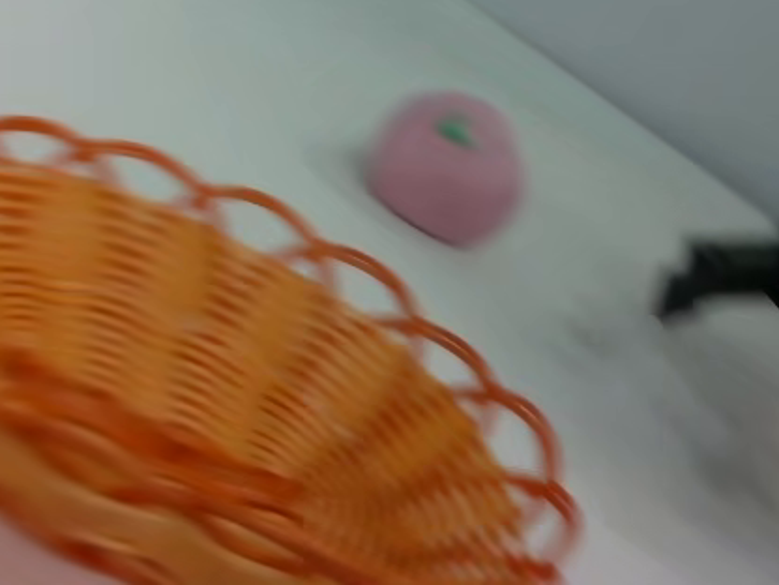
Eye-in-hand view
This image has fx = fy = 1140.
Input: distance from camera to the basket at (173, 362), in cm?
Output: 27.6 cm.
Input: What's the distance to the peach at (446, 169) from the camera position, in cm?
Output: 43.4 cm.
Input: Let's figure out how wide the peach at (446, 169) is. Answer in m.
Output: 0.064 m.
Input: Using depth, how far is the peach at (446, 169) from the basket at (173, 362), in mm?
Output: 185 mm.
